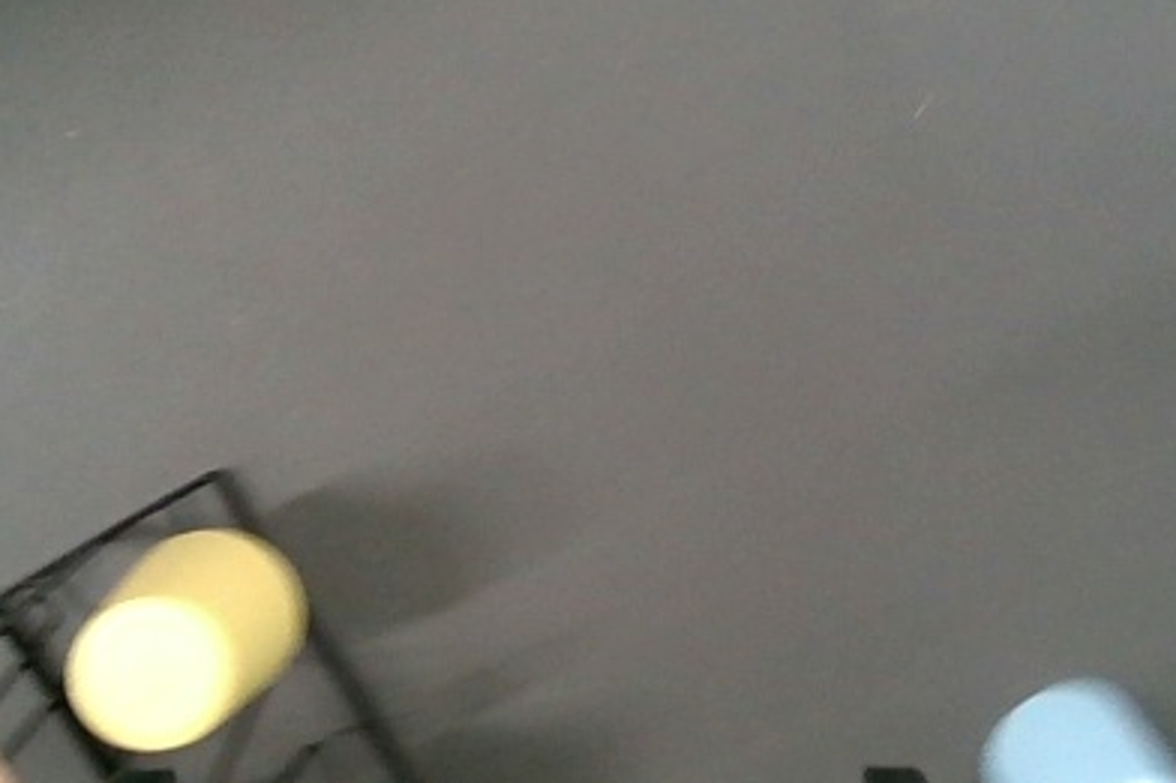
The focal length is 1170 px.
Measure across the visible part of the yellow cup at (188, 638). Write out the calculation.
Real span ~ 10.5 cm
Opposite edges: (96, 731), (274, 553)
Apparent span = sqrt((274 - 96)**2 + (731 - 553)**2) = 252 px
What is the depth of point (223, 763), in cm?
58.7
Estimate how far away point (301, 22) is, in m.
0.522
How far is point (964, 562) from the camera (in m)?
0.580
